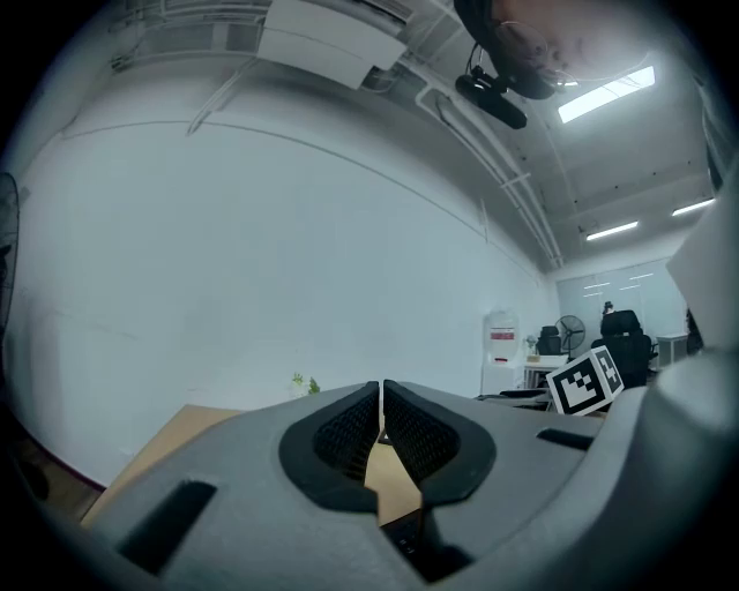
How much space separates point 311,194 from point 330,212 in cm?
14.2

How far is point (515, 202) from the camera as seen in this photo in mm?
1720

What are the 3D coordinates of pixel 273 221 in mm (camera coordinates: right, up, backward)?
(-452, 334, -683)

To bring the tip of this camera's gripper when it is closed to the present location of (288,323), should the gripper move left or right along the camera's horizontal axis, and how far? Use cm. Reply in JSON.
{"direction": "left", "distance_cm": 35.7}

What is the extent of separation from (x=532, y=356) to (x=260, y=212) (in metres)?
2.824

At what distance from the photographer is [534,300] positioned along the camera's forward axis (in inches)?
95.65

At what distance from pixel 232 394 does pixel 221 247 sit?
58.1 centimetres

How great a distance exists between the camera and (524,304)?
2090 mm

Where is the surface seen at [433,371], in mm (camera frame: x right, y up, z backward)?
(366, -467, -997)

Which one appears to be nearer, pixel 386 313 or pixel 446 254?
pixel 386 313

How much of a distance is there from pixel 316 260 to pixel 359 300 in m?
0.275

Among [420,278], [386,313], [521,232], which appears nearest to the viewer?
[386,313]

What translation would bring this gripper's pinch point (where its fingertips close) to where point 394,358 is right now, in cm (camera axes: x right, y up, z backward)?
(9.7, -27.5, -76.6)

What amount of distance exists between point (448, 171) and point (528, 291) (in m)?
2.222

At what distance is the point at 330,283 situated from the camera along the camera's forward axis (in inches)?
30.59

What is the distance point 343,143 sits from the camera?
3.108ft

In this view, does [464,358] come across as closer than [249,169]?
No

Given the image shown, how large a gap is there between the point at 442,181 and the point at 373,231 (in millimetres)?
1132

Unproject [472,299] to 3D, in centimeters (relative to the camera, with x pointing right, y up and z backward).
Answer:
(81.5, -3.4, -133.3)

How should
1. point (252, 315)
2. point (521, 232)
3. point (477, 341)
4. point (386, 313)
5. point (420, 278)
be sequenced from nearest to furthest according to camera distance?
point (252, 315) < point (386, 313) < point (420, 278) < point (477, 341) < point (521, 232)

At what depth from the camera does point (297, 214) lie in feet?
2.441

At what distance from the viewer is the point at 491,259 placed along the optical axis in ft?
5.467

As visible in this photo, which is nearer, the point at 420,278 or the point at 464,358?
the point at 420,278

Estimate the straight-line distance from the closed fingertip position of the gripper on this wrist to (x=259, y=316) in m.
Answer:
0.678

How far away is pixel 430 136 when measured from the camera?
1591 millimetres

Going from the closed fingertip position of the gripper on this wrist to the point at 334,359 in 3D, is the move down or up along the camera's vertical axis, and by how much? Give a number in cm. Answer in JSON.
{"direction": "down", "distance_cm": 22.8}

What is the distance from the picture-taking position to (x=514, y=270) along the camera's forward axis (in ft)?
6.671
